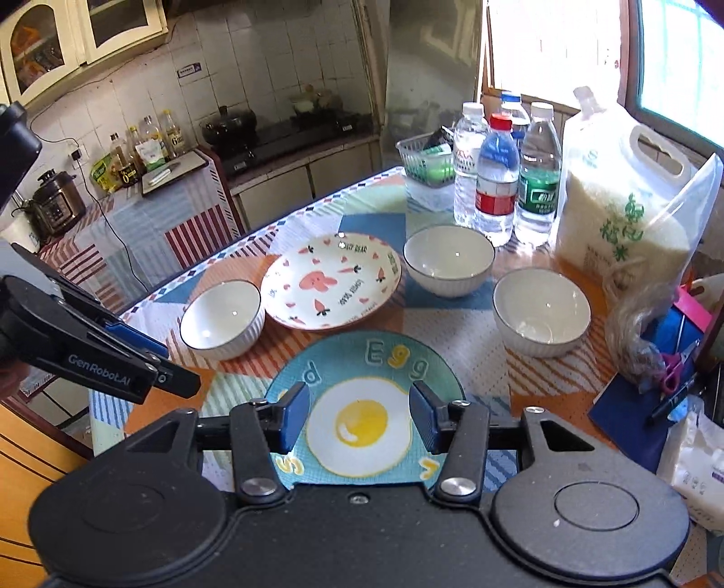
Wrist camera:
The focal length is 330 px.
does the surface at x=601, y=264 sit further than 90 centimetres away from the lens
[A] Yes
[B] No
[B] No
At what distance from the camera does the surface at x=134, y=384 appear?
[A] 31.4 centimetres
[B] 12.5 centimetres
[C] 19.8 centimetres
[B] 12.5 centimetres
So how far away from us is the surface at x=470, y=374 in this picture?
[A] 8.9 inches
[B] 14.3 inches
[B] 14.3 inches
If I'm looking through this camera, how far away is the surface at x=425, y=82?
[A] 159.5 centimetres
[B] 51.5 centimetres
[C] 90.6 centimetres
[C] 90.6 centimetres
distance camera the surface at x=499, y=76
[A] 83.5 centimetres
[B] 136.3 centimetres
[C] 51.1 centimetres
[A] 83.5 centimetres
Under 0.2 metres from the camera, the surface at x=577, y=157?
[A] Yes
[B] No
[B] No
